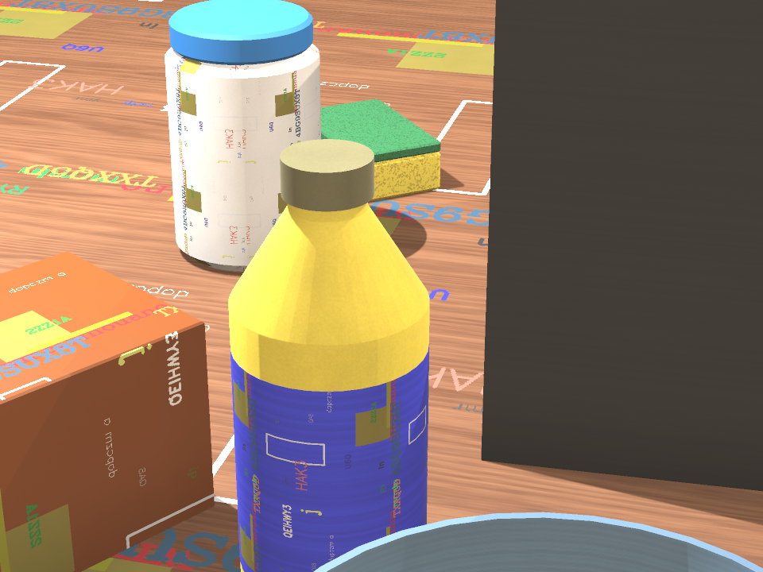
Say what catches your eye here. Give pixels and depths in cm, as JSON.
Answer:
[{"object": "bottle", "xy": [327, 372], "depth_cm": 49.6}]

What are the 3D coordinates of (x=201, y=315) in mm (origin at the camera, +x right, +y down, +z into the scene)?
(-88, 15, 769)

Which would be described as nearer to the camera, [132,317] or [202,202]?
[132,317]

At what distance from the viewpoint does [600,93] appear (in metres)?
0.572

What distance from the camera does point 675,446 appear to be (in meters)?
0.628

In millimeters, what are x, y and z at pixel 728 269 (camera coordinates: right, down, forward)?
(130, -6, 591)

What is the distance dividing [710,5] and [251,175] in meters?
0.299

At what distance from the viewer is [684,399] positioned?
61.8cm

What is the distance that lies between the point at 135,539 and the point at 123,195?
0.353m

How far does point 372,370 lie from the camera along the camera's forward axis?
19.67 inches

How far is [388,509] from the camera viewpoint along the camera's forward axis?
1.725ft

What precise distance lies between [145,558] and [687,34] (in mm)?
275

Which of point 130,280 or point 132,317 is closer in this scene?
point 132,317

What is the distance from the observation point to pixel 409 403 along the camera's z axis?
1.693 ft

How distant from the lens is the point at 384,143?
0.901 m

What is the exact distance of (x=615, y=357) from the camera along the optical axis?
0.616m

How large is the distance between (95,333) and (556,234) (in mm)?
176

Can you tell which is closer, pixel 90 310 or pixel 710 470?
pixel 90 310
